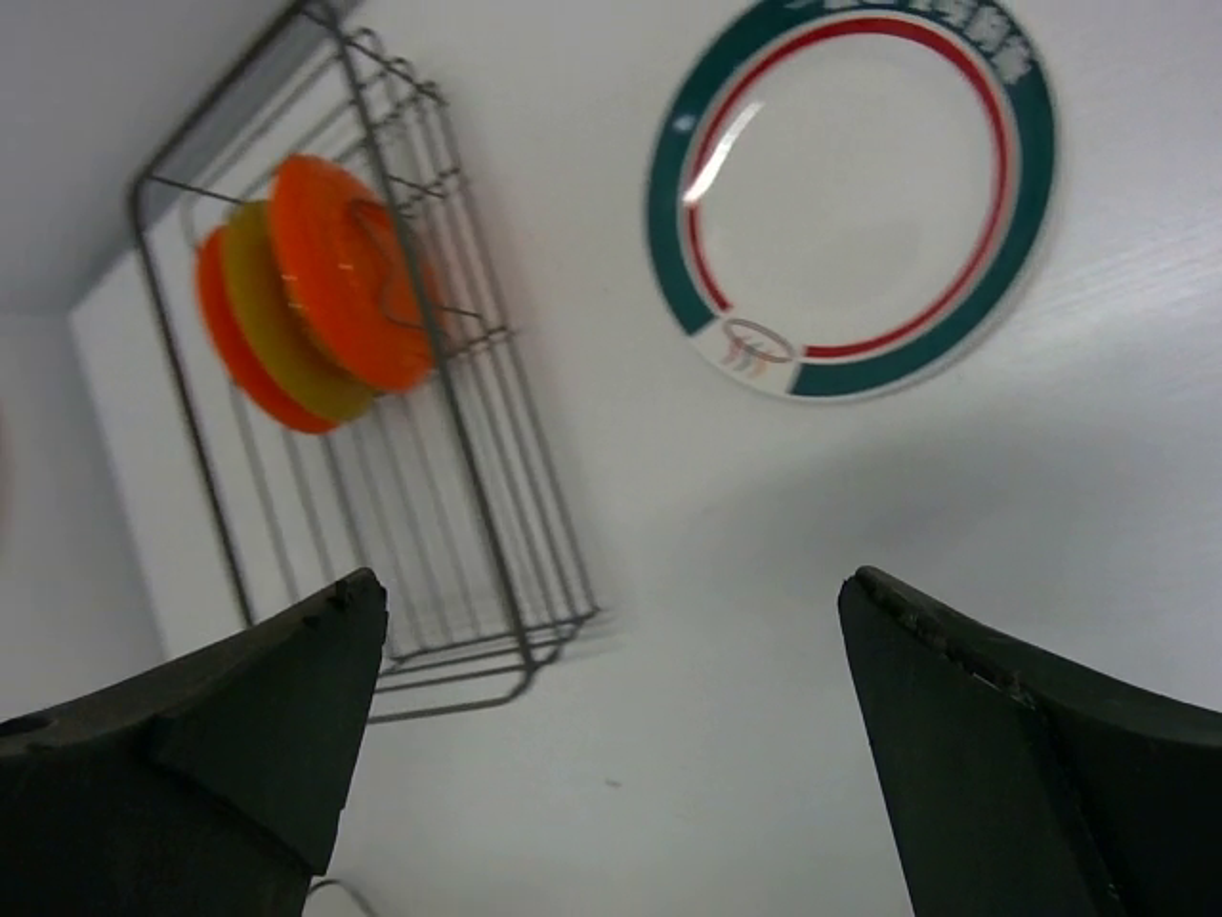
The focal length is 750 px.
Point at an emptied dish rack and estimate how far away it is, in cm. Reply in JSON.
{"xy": [434, 491], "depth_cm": 55.1}
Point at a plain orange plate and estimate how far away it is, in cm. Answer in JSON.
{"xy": [333, 234], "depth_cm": 42.3}
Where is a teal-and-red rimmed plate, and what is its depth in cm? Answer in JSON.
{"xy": [854, 161], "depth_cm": 35.5}
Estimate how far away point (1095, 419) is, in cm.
32.8
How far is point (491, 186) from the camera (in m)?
0.49
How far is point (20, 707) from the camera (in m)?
0.77
